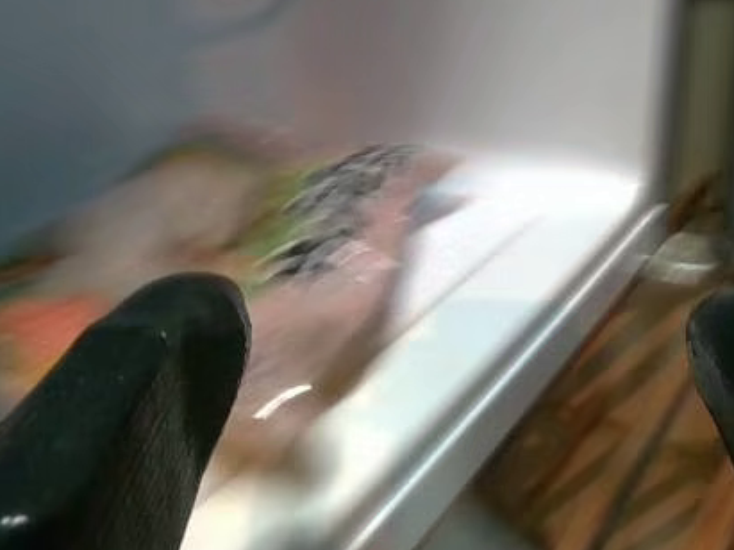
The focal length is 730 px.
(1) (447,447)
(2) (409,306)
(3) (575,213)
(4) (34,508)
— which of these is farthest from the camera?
(3) (575,213)

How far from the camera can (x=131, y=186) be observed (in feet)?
0.795

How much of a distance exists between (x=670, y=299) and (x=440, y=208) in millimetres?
104

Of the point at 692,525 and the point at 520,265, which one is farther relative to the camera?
the point at 520,265

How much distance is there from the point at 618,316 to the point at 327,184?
0.134 m

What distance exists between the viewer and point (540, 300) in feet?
0.804

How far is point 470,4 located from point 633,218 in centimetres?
10.8

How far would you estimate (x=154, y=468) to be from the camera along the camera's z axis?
7.4 centimetres

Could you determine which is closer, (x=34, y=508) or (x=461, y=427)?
(x=34, y=508)

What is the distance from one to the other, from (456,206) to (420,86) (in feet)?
0.189

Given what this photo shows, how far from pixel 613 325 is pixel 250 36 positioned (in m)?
0.212

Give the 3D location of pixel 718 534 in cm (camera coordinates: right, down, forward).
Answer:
(10.0, 7.4, 20.3)

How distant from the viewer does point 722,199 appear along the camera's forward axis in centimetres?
26.8

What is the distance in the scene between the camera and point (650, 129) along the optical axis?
0.268 m

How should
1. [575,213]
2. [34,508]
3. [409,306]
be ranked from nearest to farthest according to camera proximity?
[34,508]
[409,306]
[575,213]

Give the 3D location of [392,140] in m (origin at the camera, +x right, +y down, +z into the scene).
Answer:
(0.012, -0.062, 0.334)

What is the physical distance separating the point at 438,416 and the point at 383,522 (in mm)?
34

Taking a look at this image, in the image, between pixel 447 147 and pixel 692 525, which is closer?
pixel 692 525

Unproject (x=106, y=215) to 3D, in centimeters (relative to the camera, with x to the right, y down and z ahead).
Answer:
(-8.1, -1.8, 23.1)

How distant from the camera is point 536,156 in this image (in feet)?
0.973

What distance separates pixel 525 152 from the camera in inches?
11.76

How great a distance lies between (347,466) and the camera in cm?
18.3

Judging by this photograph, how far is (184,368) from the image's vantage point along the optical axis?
8.1 cm
